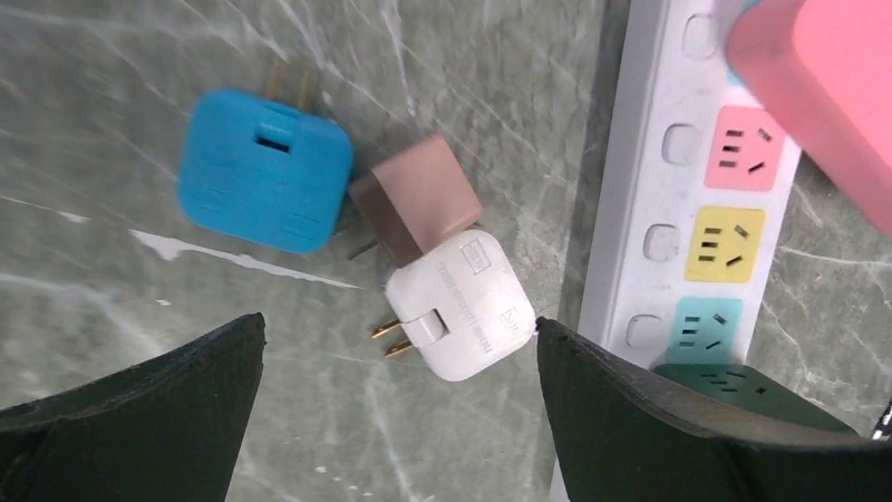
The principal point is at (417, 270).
Please determine the vector pointing from the gripper's fingertips to the blue folding extension socket, with components in cm along the camera axes (x right, y forward, z up). -5.5, 4.5, 6.0
